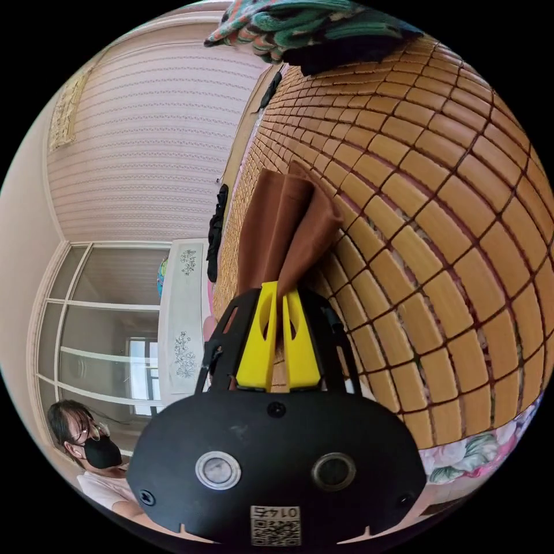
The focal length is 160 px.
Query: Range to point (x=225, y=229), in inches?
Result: Approximately 33.3 inches
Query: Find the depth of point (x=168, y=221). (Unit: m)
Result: Approximately 1.529 meters
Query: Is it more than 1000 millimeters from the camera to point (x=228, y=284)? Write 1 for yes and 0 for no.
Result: 0
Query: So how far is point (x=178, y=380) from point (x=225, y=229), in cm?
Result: Approximately 119.3 centimeters
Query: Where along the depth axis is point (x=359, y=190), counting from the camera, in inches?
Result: Approximately 4.5 inches
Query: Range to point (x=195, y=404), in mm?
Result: Approximately 43 millimeters
